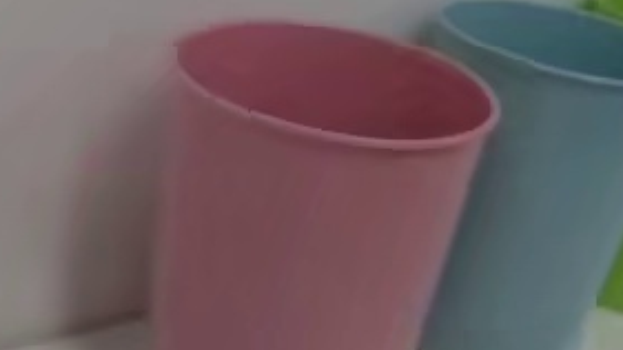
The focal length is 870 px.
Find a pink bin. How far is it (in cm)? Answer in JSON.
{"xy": [304, 266], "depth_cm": 40.3}
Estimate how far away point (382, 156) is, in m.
0.373
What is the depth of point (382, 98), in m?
0.507
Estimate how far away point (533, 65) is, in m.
0.494
